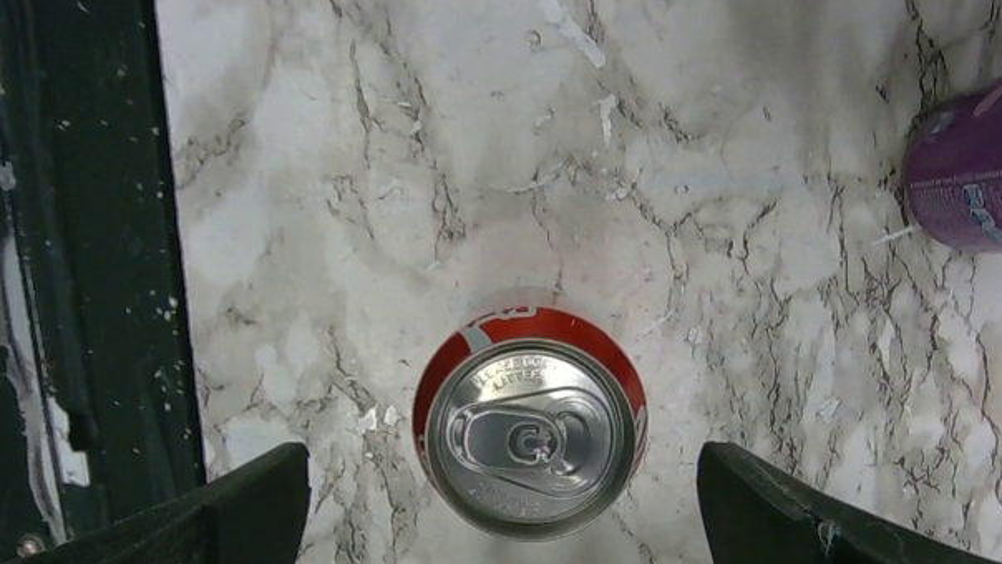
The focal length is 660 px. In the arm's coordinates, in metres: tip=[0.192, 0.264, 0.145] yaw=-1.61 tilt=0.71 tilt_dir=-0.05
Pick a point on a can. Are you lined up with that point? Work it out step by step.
Can: at (531, 437)
Spot straight below the gripper: (504, 434)
Offset right in the picture ≈ 0.007 m
Offset up in the picture ≈ -0.001 m
Picture right, in the arm's axes = (cos(yaw), sin(yaw)) = (cos(-1.61), sin(-1.61)) = (-0.039, -0.999)
Picture up, in the arm's axes = (-sin(yaw), cos(yaw)) = (0.999, -0.039)
Move = offset right * picture right + offset up * picture up = 0.007 * (-0.039, -0.999) + (-0.001) * (0.999, -0.039) = (-0.001, -0.007) m
Target = tip + move = (0.192, 0.264) + (-0.001, -0.007) = (0.191, 0.257) m
Length of the move = sqrt((-0.001)^2 + (-0.007)^2) = 0.007 m
Lined up (within 0.02 m)? 0.007 < 0.02, so yes
